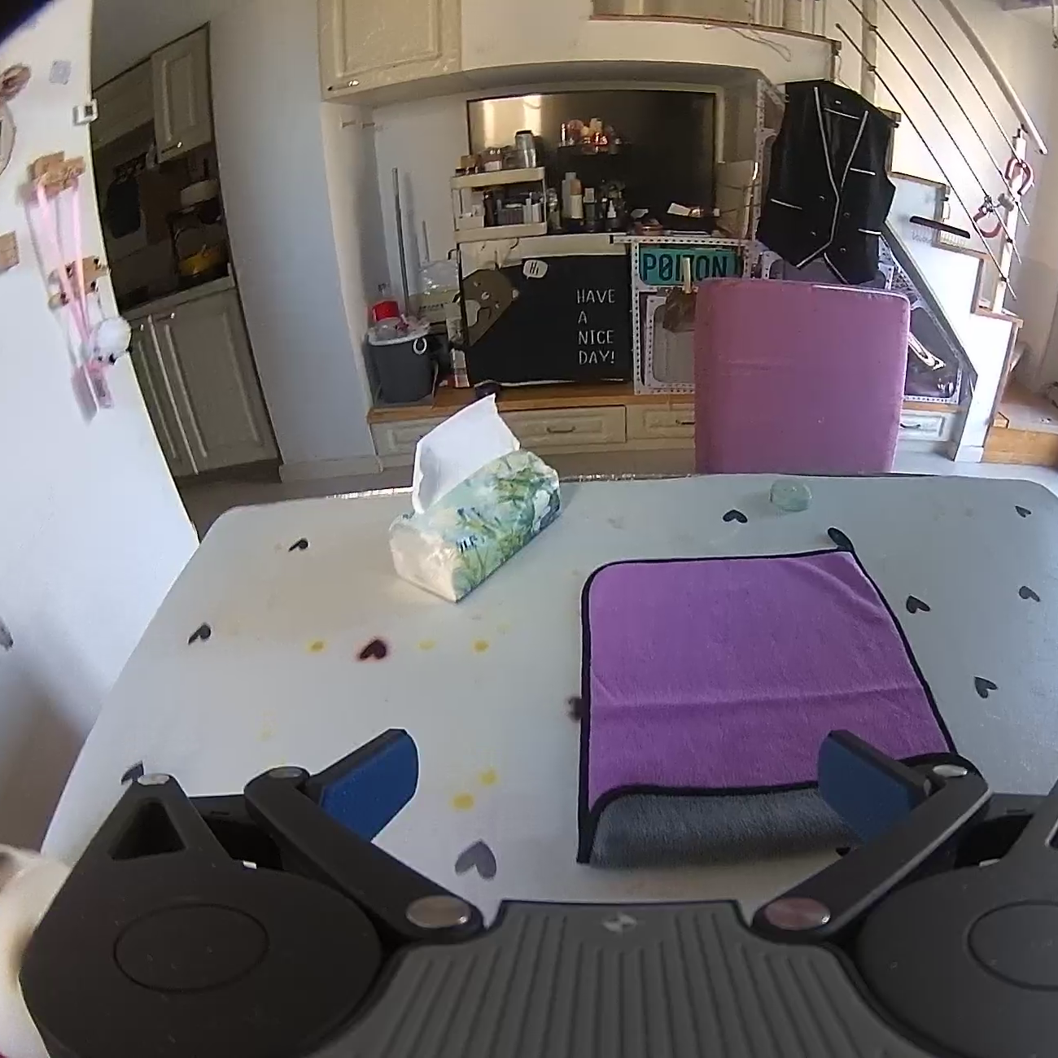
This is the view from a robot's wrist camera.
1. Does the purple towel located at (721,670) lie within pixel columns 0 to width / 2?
no
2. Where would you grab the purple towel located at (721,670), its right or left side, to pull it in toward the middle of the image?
left
